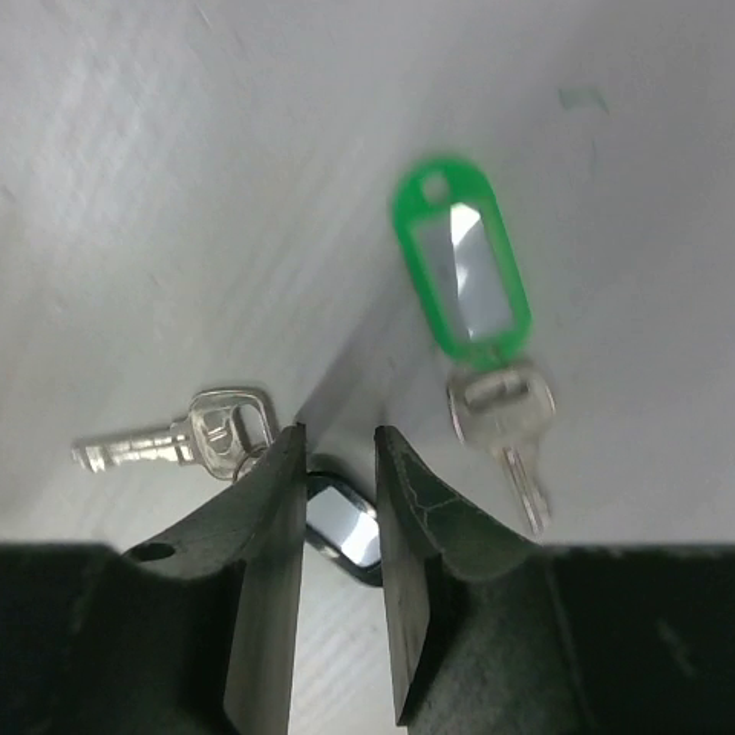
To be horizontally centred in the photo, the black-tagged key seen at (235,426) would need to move right.
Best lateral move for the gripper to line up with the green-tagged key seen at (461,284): right.
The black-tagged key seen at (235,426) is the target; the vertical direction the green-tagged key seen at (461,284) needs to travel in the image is down.
